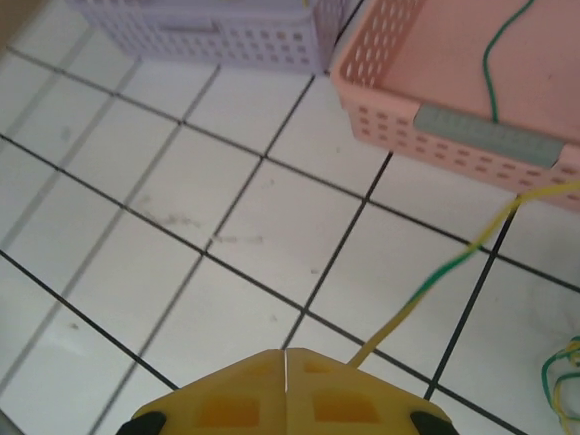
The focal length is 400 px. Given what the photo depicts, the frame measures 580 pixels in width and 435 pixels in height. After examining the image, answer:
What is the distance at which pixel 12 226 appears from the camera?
391mm

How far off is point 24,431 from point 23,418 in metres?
0.010

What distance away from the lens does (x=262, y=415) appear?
0.063 metres

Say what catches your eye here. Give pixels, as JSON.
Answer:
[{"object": "green cable", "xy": [488, 77]}, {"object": "yellow-green cable", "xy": [439, 277]}]

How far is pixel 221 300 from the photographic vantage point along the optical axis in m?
0.314

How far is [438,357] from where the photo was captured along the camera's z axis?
10.48 inches

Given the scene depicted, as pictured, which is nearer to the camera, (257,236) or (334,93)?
(257,236)

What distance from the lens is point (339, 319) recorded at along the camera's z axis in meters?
0.289

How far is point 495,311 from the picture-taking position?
26.9cm

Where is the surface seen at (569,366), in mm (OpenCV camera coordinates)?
(175, 93, 249)

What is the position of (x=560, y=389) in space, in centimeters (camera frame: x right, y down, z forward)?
(16.7, 10.6, 24.5)

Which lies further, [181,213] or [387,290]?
[181,213]

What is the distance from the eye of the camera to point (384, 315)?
284 millimetres

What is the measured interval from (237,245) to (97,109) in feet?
0.780

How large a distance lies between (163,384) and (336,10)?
1.144 ft

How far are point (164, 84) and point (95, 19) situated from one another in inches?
3.33

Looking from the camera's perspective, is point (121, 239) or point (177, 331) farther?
point (121, 239)

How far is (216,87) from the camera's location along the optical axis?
0.397 m
